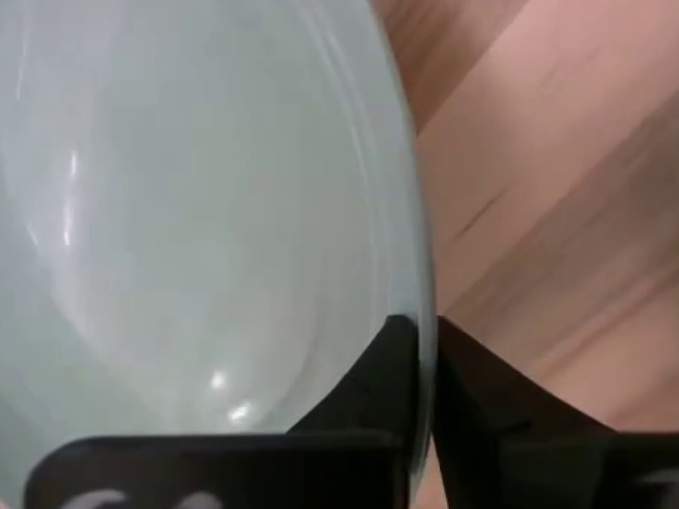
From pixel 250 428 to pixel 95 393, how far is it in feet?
0.212

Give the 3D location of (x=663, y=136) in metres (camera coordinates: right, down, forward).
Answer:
(0.084, -0.031, 0.117)

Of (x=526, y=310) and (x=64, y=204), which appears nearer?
(x=526, y=310)

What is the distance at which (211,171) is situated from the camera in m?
0.148

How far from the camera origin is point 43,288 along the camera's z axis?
0.615ft

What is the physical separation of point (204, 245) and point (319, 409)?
4.02 inches

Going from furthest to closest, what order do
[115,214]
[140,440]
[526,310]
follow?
1. [115,214]
2. [526,310]
3. [140,440]

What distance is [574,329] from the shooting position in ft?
0.450

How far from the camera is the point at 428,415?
0.091 m

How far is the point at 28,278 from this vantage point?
7.38 inches

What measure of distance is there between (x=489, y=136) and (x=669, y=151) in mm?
46

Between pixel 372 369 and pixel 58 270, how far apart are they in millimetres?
154

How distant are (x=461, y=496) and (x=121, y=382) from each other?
148 mm

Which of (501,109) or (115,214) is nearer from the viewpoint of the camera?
(501,109)

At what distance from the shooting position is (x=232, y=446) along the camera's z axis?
1.42 inches

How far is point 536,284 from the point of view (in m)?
0.139

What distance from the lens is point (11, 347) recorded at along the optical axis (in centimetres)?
18.9

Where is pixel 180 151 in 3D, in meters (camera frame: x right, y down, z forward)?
(-0.048, -0.032, 0.150)

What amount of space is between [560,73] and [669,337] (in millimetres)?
80

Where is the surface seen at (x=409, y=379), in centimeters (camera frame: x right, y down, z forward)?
(1.1, 2.0, 7.5)

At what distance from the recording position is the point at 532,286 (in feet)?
0.457

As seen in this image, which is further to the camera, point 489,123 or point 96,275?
point 96,275

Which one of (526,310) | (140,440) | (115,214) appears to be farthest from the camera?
(115,214)
